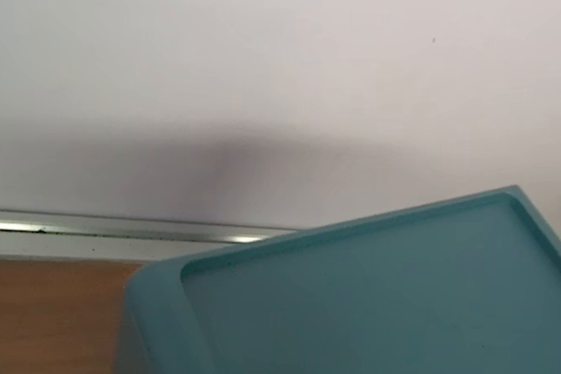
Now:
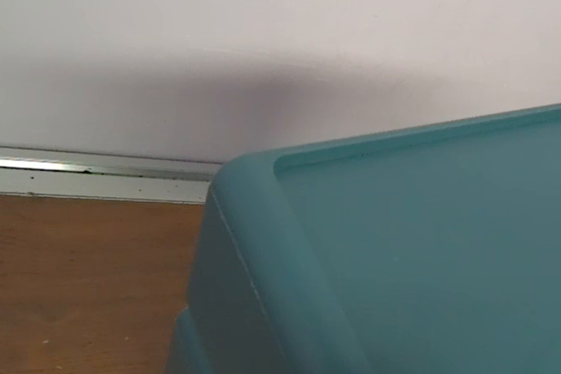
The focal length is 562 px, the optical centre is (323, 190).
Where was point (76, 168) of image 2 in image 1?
[30, 228]
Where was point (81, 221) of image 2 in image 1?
[31, 283]
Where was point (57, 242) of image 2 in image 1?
[5, 304]
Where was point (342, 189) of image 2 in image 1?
[245, 290]
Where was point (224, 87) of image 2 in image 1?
[174, 153]
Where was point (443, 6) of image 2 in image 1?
[381, 82]
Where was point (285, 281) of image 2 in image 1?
out of view
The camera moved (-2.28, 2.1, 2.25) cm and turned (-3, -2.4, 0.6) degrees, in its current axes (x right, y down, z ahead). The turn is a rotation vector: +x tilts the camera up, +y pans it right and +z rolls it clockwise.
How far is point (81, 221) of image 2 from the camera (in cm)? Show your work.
Same point in image 1: (31, 283)
Lens distortion: small, but non-square pixels can throw off triangulation
Depth: about 37.1 cm
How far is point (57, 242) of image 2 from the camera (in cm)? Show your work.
Same point in image 1: (5, 304)
Lens distortion: small, but non-square pixels can throw off triangulation
Depth: about 35.8 cm
